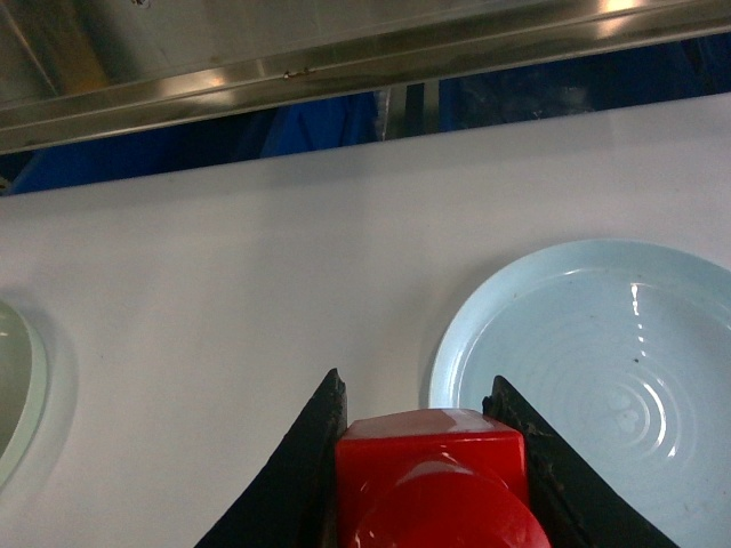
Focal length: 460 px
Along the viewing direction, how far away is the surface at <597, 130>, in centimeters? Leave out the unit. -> 30.6
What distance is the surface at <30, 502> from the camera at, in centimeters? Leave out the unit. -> 28.4
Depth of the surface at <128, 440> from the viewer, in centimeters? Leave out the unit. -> 28.8
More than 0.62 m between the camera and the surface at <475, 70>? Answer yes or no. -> No.
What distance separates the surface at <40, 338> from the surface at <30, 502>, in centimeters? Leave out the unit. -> 11.6
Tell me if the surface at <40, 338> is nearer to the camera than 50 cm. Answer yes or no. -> Yes.
